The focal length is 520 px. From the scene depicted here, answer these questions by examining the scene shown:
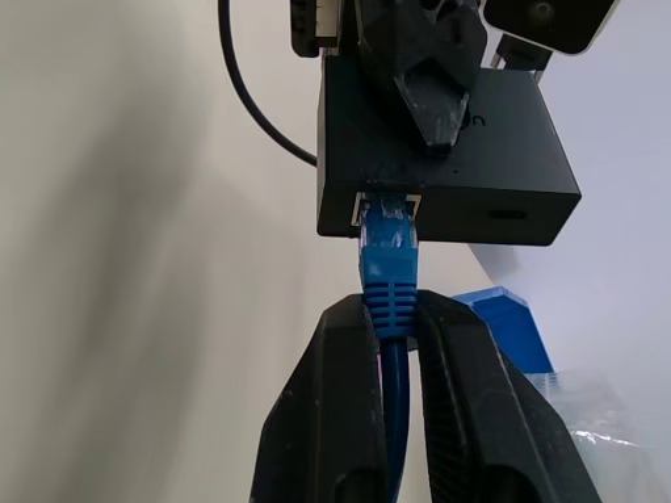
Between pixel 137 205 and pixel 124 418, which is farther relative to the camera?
pixel 137 205

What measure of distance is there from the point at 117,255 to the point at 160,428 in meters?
0.07

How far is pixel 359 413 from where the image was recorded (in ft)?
0.21

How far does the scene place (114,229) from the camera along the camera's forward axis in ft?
0.72

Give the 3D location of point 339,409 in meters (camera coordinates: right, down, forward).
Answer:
(0.001, 0.020, 0.064)

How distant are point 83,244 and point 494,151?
16.3 centimetres

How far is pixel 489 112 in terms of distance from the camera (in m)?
0.11

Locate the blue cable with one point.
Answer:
[386, 292]

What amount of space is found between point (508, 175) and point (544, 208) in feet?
0.04

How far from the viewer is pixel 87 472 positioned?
16.4cm

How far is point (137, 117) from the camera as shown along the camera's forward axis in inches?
10.41

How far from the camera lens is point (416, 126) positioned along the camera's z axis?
0.336 feet

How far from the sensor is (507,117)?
0.11 metres

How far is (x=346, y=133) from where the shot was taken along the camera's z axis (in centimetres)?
10.4

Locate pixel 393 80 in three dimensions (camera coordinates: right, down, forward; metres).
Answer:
(0.011, -0.034, 0.103)

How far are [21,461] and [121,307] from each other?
0.07m

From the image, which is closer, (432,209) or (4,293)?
(432,209)

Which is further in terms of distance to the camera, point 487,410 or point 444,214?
point 444,214
